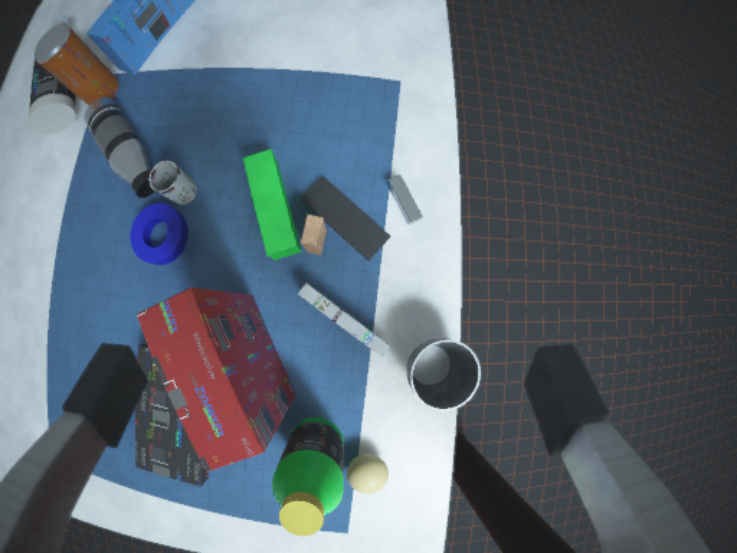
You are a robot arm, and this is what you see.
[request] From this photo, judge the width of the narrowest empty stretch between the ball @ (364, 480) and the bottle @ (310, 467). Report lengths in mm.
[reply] 10
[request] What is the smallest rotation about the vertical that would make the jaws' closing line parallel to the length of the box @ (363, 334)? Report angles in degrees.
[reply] 37
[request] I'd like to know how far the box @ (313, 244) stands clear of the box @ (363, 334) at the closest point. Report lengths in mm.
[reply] 31
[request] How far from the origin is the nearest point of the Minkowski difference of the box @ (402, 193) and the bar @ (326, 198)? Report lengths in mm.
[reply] 23
